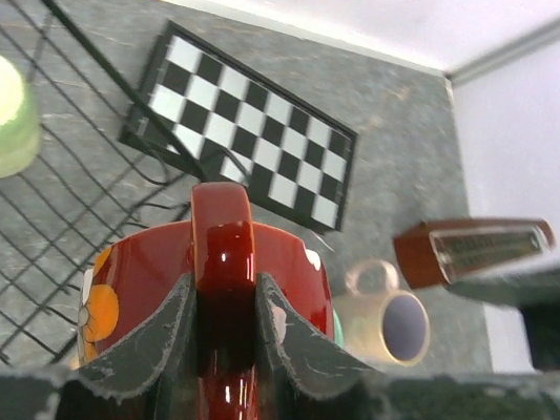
What's the spatial distance between the surface at column 183, row 60 and the surface at column 74, row 229?
=> 239 mm or so.
How far does the surface at column 222, row 251 sit from the surface at column 395, row 14?
=> Roughly 723 mm in a straight line.
Camera distance of the surface at column 270, row 230?
=> Looks like 175 mm.
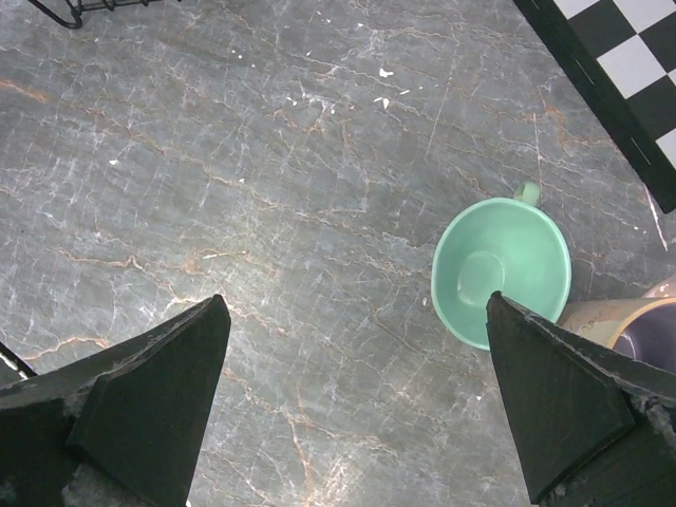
What's the spatial distance between the surface at column 203, row 24 and the surface at column 10, row 153?
=> 188 mm or so.
How far does the surface at column 161, row 406 sit from the surface at column 274, row 110?
=> Roughly 304 mm in a straight line.
Camera distance of the surface at column 274, row 110?
=> Looks like 366 mm.
